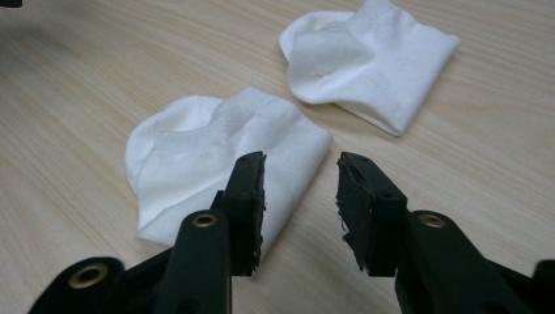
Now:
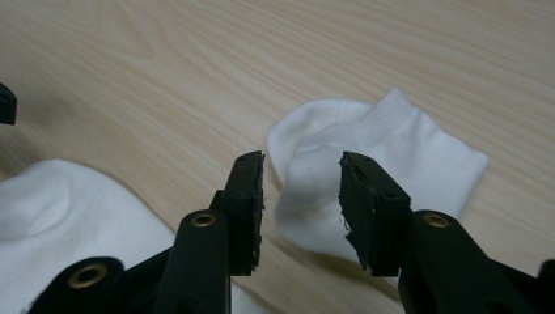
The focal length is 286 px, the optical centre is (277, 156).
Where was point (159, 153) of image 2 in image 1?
[193, 62]
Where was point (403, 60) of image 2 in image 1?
out of view
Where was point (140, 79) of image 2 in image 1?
[174, 17]
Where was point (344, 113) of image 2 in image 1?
[342, 18]
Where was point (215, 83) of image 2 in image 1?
[235, 15]
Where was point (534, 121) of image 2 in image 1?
[503, 21]
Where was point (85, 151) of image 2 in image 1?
[133, 65]
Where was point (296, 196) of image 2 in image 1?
[305, 61]
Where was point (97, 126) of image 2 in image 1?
[142, 49]
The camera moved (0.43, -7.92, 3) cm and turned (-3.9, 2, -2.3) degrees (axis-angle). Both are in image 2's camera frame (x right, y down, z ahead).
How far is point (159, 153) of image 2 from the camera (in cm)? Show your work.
Match in image 1: (193, 62)
Lens distortion: small
With the camera's turn undone = (193, 62) rotated by (3.9, -2, 2.3) degrees = (184, 35)
Disparity in y = 35 - 153 = -118 px
Pixels from centre = 35 - 156 = -121 px
Depth = (focal length · move down - pixels from centre · move ahead) / disparity = (286 · (-7.92) - (-121) · 3) / (-118) = (-2265.12 - (-363)) / (-118) = -1902.12 / (-118) = 16.1 cm
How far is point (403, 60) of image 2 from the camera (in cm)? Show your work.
Match in image 1: out of view, so can't triangulate
Estimated depth ≈ 18.4 cm
